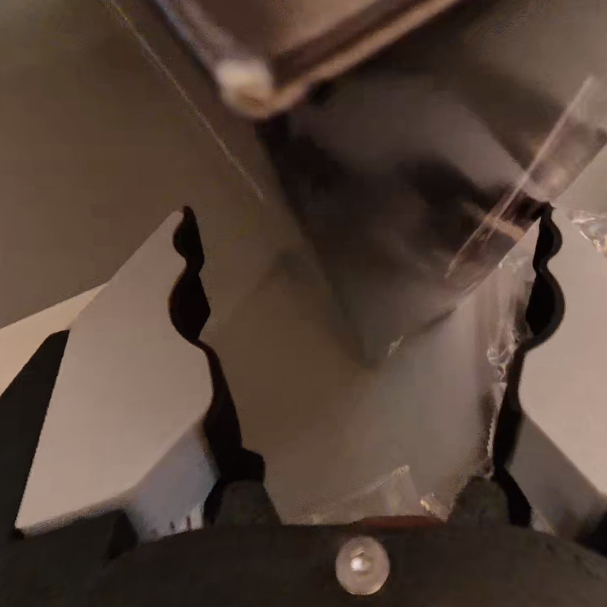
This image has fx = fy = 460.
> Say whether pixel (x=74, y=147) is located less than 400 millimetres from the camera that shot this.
Yes.
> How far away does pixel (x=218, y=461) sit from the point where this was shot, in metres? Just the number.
0.079
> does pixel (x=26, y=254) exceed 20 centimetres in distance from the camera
Yes.
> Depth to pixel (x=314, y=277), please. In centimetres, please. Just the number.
28.8
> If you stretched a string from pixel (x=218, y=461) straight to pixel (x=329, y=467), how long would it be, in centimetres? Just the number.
19.9
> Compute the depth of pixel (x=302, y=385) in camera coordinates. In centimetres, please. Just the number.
27.7
